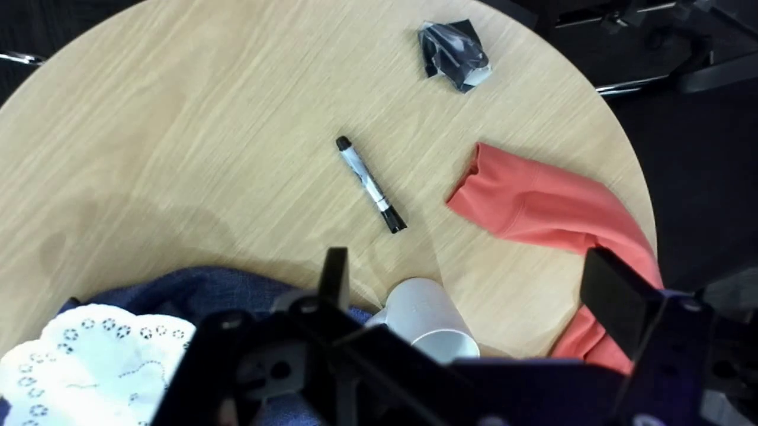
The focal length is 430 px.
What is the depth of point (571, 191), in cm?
53.4
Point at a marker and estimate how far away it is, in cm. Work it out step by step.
Pixel: (371, 184)
Endpoints: (339, 137), (399, 230)
Span in pixels = sqrt((399 - 339)**2 + (230 - 137)**2) = 111 px
Actual span ~ 13.1 cm
Depth = focal length * actual span / span in pixels = 430 * 13.1 / 111 = 50.7 cm
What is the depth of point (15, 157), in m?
0.439
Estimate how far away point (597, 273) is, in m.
0.149
